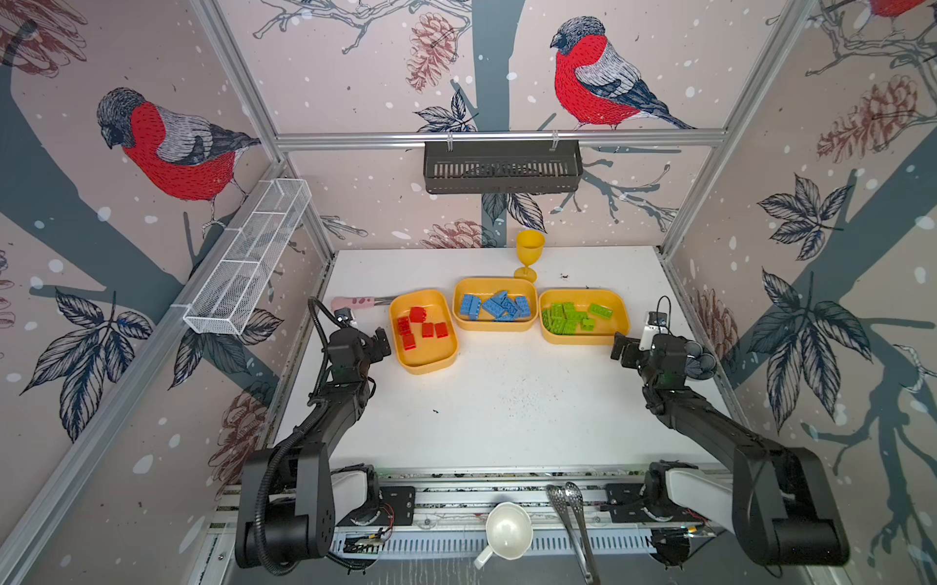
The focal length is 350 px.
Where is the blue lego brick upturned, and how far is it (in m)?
(470, 304), 1.068 m
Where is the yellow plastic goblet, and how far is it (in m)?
(530, 244), 1.062 m
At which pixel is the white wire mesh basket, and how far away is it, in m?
(262, 228), 0.872 m
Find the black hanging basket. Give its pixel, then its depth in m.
(555, 166), 0.979 m
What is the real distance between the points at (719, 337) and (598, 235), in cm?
48.1
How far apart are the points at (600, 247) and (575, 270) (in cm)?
16.0
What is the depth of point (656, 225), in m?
1.23
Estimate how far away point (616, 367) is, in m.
0.97
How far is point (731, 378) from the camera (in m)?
0.98
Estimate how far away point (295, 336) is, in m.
1.09
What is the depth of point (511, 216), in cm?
120.3
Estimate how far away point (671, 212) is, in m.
1.18
